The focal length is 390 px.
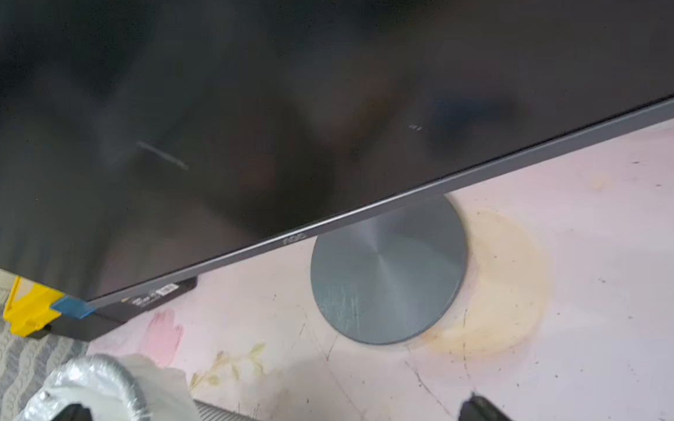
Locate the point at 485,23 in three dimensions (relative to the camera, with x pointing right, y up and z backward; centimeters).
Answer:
(6.8, 8.3, -19.8)

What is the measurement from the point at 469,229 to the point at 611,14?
287 mm

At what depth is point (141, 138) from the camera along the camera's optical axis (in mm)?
237

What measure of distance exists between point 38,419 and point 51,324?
48.1 cm

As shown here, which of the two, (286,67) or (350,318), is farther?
(350,318)

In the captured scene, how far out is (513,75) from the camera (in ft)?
0.742

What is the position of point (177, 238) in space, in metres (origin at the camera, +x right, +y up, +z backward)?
(-0.148, -0.024, -0.339)

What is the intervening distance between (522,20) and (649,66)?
80 mm

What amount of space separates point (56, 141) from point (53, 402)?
8.07 inches

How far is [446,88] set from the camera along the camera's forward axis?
228mm

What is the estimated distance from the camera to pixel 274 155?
0.260 metres

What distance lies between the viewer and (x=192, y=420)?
25.9 centimetres

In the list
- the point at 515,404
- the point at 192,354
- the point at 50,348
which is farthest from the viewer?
the point at 50,348

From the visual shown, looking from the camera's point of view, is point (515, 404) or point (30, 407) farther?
point (515, 404)

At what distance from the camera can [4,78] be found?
189 mm

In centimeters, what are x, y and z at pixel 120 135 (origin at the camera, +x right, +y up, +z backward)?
(-14.1, 4.5, -23.2)

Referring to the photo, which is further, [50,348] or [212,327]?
[50,348]

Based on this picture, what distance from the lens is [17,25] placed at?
166 mm

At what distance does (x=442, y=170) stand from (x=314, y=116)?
0.339 ft

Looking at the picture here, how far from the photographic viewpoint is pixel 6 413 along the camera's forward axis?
672 millimetres

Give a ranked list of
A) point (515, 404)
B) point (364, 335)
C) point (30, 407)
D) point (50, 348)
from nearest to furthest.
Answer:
point (30, 407), point (515, 404), point (364, 335), point (50, 348)

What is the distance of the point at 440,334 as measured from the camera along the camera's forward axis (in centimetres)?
44.0
